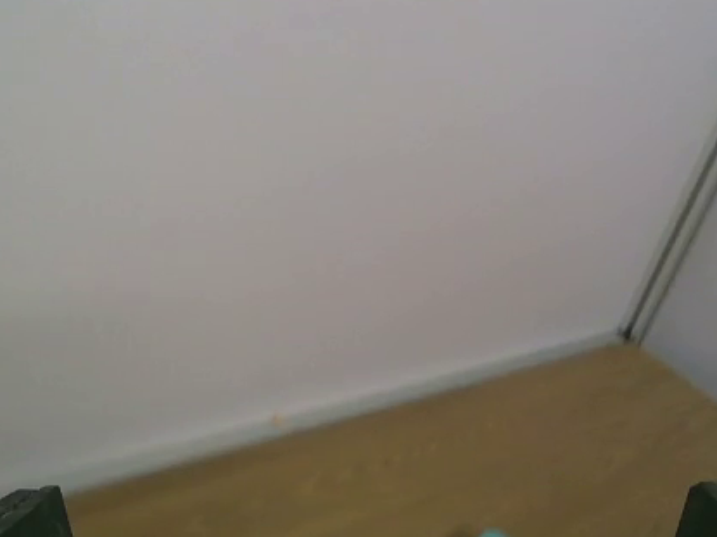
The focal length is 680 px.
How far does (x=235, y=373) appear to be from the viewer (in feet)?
1.805

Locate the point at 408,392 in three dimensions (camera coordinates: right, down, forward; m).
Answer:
(0.050, 0.123, 0.669)

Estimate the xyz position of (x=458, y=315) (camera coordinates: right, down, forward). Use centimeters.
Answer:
(10.1, 4.7, 68.0)

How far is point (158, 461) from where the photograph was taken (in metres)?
0.522

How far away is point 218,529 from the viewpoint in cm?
47.5

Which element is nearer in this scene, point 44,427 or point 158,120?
point 158,120

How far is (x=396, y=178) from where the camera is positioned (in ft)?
1.752

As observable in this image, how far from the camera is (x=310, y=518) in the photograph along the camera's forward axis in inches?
19.73

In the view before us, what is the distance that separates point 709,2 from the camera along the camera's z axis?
0.640m

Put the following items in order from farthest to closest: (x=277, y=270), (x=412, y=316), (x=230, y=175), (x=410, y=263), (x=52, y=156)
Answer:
(x=412, y=316), (x=410, y=263), (x=277, y=270), (x=230, y=175), (x=52, y=156)

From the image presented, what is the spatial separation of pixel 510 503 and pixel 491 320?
21.5 centimetres

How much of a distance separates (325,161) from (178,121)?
0.379ft

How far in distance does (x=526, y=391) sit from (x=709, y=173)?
0.347 meters

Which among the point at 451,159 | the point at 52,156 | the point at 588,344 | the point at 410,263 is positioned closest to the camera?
the point at 52,156

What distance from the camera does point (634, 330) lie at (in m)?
0.896

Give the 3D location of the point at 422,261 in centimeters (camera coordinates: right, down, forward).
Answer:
(5.7, -0.6, 60.7)

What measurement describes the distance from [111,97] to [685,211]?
69.2 centimetres

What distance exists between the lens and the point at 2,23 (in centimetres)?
33.0

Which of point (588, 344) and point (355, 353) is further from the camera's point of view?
point (588, 344)

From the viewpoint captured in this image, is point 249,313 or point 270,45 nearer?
point 270,45

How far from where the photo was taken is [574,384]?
2.422 feet

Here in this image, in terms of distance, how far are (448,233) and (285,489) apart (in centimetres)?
25.8

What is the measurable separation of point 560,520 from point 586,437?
0.126 metres
